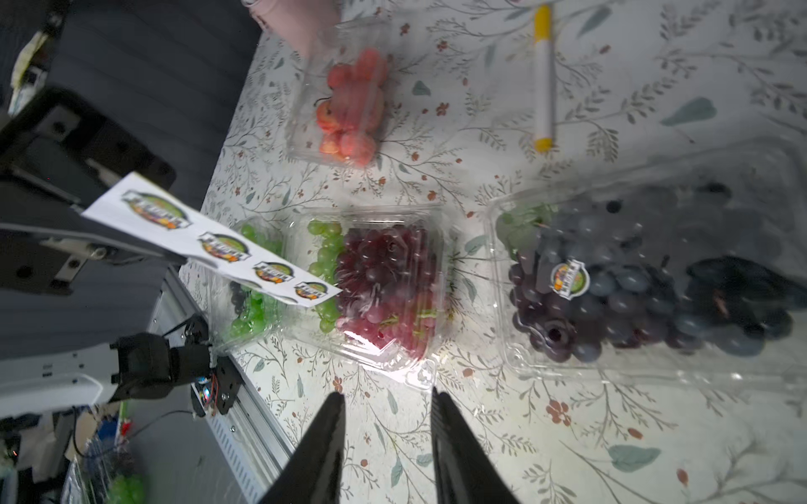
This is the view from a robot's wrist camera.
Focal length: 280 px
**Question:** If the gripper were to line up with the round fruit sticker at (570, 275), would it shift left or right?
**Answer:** right

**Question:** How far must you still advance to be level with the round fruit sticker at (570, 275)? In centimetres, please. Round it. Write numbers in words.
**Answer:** ten centimetres

